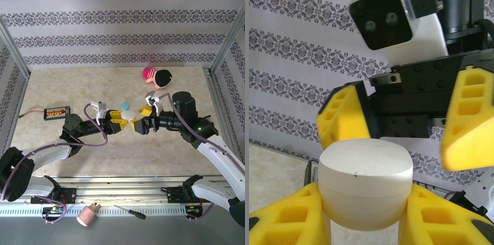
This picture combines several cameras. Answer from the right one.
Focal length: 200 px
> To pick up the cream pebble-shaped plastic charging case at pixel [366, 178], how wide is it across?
4 centimeters
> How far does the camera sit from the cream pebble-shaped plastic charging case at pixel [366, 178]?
7 centimeters
